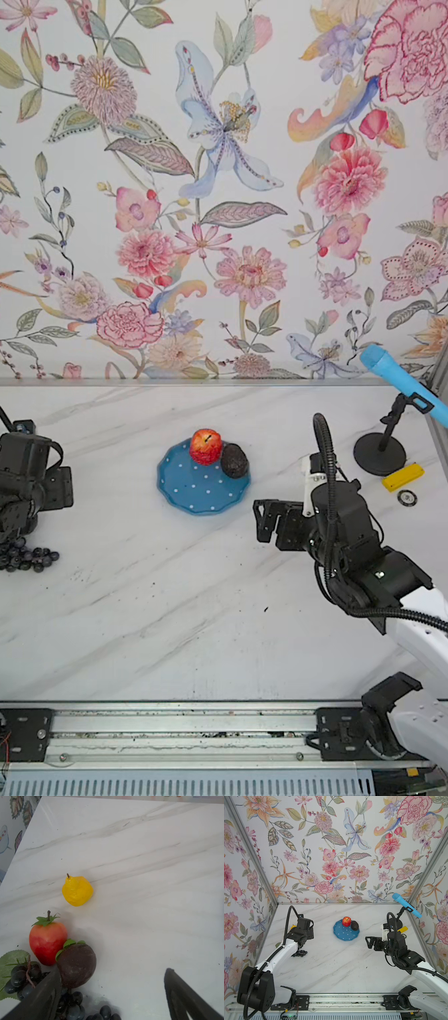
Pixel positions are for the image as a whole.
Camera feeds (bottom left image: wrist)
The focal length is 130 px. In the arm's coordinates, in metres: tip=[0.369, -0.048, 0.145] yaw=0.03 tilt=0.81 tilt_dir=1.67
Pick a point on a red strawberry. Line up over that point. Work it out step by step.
Red strawberry: at (48, 943)
Spot straight below the gripper: (118, 963)
Offset right in the picture: about -0.108 m
Offset up in the picture: about 0.028 m
Picture right, in the arm's axes = (cos(yaw), sin(yaw)) = (cos(0.03), sin(0.03)) = (1.000, 0.030)
Picture up, in the arm's axes = (-sin(yaw), cos(yaw)) = (-0.030, 1.000)
Move = offset right * picture right + offset up * picture up = -0.108 * (1.000, 0.030) + 0.028 * (-0.030, 1.000) = (-0.109, 0.025) m
Goal = tip + move = (0.369, -0.048) + (-0.109, 0.025) = (0.260, -0.023) m
Length of the move = sqrt((-0.109)^2 + 0.025^2) = 0.112 m
Already lined up (within 0.02 m)? 0.112 >= 0.02, so no
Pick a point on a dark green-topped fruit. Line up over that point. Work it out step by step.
Dark green-topped fruit: at (76, 966)
Spot straight below the gripper: (118, 963)
Offset right in the picture: about -0.057 m
Offset up in the picture: about -0.002 m
Picture right, in the arm's axes = (cos(yaw), sin(yaw)) = (cos(0.03), sin(0.03)) = (1.000, 0.030)
Picture up, in the arm's axes = (-sin(yaw), cos(yaw)) = (-0.030, 1.000)
Move = offset right * picture right + offset up * picture up = -0.057 * (1.000, 0.030) + (-0.002) * (-0.030, 1.000) = (-0.057, -0.004) m
Goal = tip + move = (0.369, -0.048) + (-0.057, -0.004) = (0.312, -0.052) m
Length of the move = sqrt((-0.057)^2 + (-0.004)^2) = 0.057 m
Already lined up (within 0.02 m)? 0.057 >= 0.02, so no
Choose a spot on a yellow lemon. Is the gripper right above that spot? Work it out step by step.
Yellow lemon: at (77, 891)
Spot straight below the gripper: (118, 963)
Offset right in the picture: about -0.068 m
Offset up in the picture: about 0.110 m
Picture right, in the arm's axes = (cos(yaw), sin(yaw)) = (cos(0.03), sin(0.03)) = (1.000, 0.030)
Picture up, in the arm's axes = (-sin(yaw), cos(yaw)) = (-0.030, 1.000)
Move = offset right * picture right + offset up * picture up = -0.068 * (1.000, 0.030) + 0.110 * (-0.030, 1.000) = (-0.071, 0.108) m
Goal = tip + move = (0.369, -0.048) + (-0.071, 0.108) = (0.298, 0.060) m
Length of the move = sqrt((-0.071)^2 + 0.108^2) = 0.129 m
Lined up (within 0.02 m)? 0.129 >= 0.02, so no
